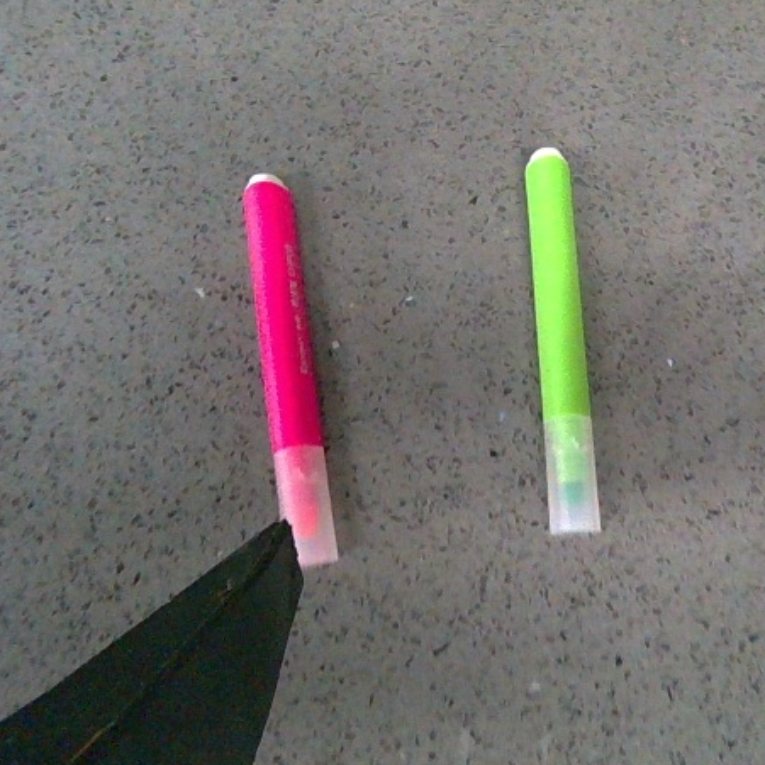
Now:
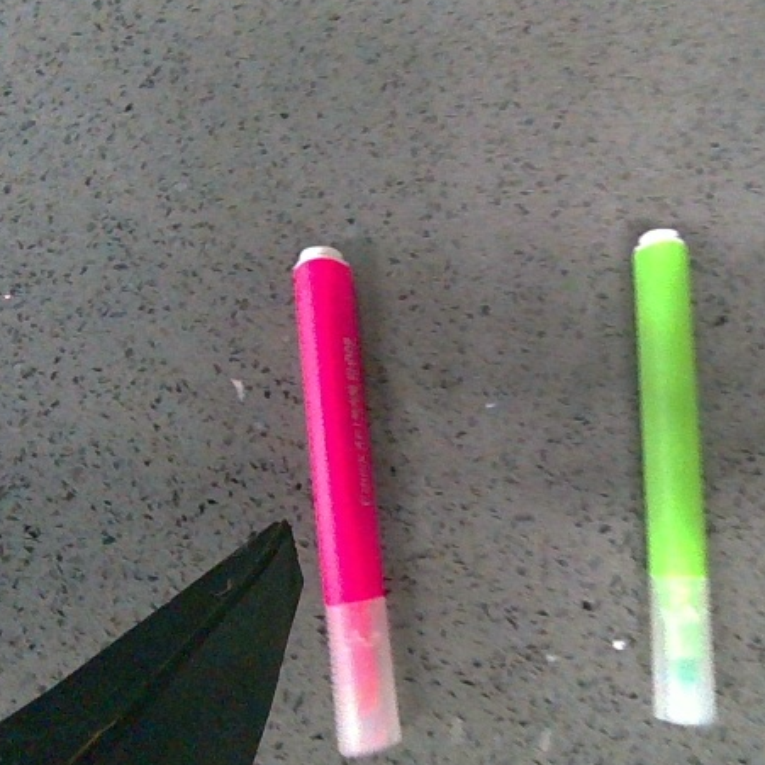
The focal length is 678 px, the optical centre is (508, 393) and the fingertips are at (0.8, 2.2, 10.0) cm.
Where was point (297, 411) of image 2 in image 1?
[248, 310]
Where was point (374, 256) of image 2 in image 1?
[311, 188]
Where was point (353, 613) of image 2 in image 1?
[295, 454]
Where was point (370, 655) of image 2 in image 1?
[310, 490]
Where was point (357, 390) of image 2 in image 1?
[296, 285]
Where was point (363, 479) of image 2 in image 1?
[303, 350]
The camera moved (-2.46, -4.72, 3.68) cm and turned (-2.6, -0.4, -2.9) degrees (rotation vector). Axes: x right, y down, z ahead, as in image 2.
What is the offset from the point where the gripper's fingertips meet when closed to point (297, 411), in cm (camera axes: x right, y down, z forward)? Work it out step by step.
Same point in image 1: (248, 310)
Lens distortion: small
Without the rotation = (248, 310) rotated by (2.6, 0.4, 2.9) degrees = (257, 266)
Parallax in y = 266 - 411 = -145 px
Pixels from centre = 266 - 393 = -127 px
Depth = (focal length * move down - pixels from centre * move ahead) / parallax = (678 * (-4.72) - (-127) * 3.68) / (-145) = (-3200.16 - (-467.36)) / (-145) = -2732.8 / (-145) = 18.8 cm
Right of the camera = (x - centre x) * depth / focal length = (297 - 508) * 18.8 / 678 = -5.9 cm
Down from the camera = (y - centre y) * depth / focal length = (411 - 393) * 18.8 / 678 = 0.5 cm
Offset = (right, down, depth) - fingertips = (-5.9, 0.5, 18.8) - (0.8, 2.2, 10.0) = (-6.7, -1.7, 8.8) cm
Is that point where the fingertips would close? no
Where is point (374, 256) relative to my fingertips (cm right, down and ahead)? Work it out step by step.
Same point in image 1: (311, 188)
Lens distortion: small
Without the rotation = (311, 188) rotated by (2.6, 0.4, 2.9) degrees = (325, 145)
Parallax in y = 145 - 256 = -111 px
Pixels from centre = 145 - 393 = -248 px
Depth = (focal length * move down - pixels from centre * move ahead) / parallax = (678 * (-4.72) - (-248) * 3.68) / (-111) = (-3200.16 - (-912.64)) / (-111) = -2287.52 / (-111) = 20.6 cm
Right of the camera = (x - centre x) * depth / focal length = (374 - 508) * 20.6 / 678 = -4.1 cm
Down from the camera = (y - centre y) * depth / focal length = (256 - 393) * 20.6 / 678 = -4.2 cm
Offset = (right, down, depth) - fingertips = (-4.1, -4.2, 20.6) - (0.8, 2.2, 10.0) = (-4.9, -6.4, 10.6) cm
Is that point where the fingertips would close? no
